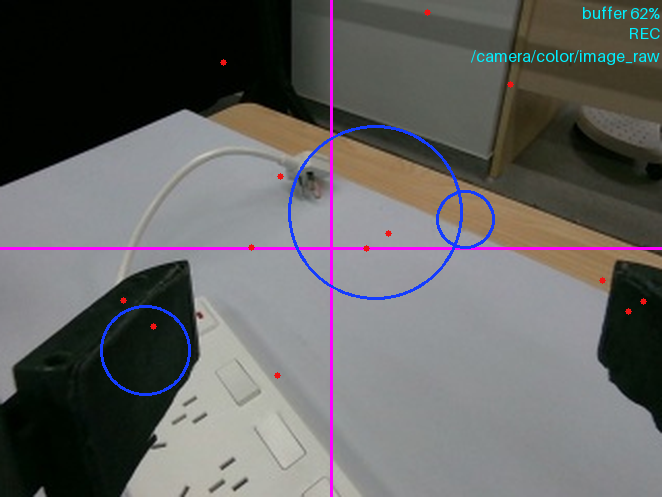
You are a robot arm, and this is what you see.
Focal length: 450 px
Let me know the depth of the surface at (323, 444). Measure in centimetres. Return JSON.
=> {"estimate_cm": 25.3}
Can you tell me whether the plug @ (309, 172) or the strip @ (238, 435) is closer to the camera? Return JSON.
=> {"estimate": "strip"}
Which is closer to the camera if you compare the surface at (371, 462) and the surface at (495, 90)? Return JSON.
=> {"estimate": "surface at (371, 462)"}
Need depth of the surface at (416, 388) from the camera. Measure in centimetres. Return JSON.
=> {"estimate_cm": 27.5}
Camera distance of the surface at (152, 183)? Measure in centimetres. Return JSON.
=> {"estimate_cm": 46.9}
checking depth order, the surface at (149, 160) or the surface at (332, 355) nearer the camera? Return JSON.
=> {"estimate": "surface at (332, 355)"}
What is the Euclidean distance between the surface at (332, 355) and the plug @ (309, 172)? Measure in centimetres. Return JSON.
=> {"estimate_cm": 18.8}
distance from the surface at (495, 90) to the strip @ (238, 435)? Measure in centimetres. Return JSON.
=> {"estimate_cm": 138.1}
